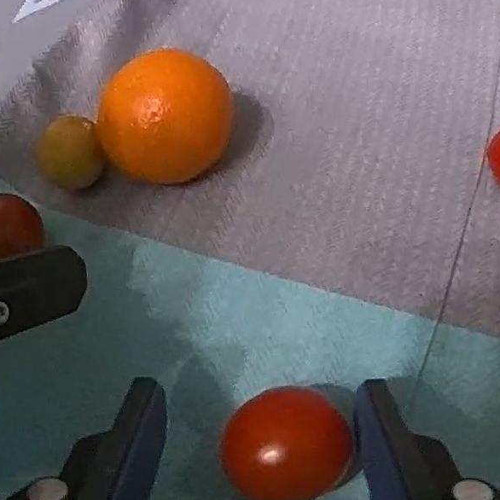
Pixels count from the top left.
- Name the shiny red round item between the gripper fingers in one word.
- Tomato
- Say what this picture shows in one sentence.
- A robot gripper is positioned around a red tomato on a cloth surface, with an orange and a small green fruit nearby.
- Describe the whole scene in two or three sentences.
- Several round items rest on a surface covered in grey and teal fabric, including an orange beside a small olive-green fruit. A red tomato sits between two dark gripper fingers at the bottom, and other red round items are partly visible at the left and right edges.
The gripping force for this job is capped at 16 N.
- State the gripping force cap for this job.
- 16 N
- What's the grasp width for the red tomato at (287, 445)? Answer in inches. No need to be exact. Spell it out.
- One inch
